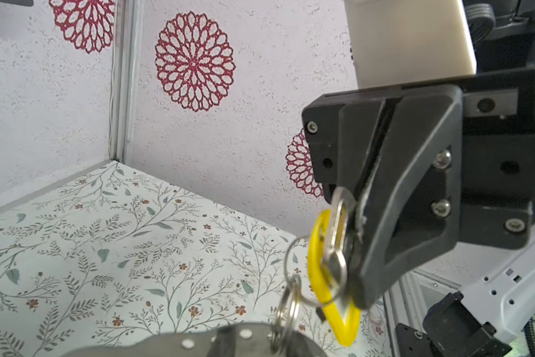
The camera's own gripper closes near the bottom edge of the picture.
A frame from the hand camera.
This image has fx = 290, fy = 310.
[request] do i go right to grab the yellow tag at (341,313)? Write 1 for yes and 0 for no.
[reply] 1
